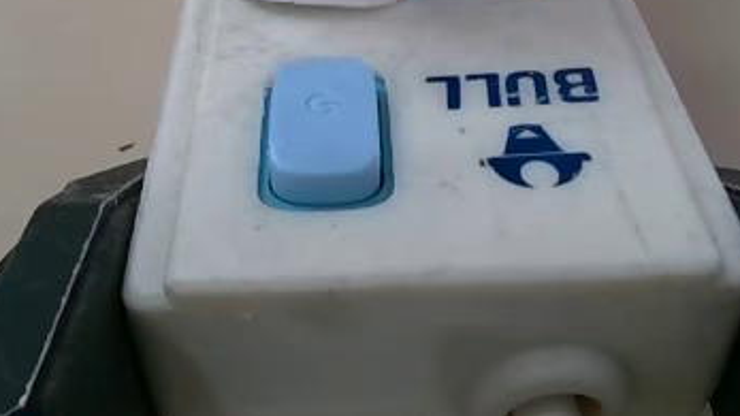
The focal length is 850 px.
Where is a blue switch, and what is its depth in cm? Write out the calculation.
Pixel: (318, 131)
Opposite edges: (263, 133), (389, 133)
Span in pixels = 389 - 263 = 126 px
True span ~ 1.2 cm
Depth = focal length * true span / span in pixels = 850 * 1.2 / 126 = 8.1 cm
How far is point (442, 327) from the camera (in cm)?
7.2
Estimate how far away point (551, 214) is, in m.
0.07
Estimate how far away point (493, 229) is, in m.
0.07
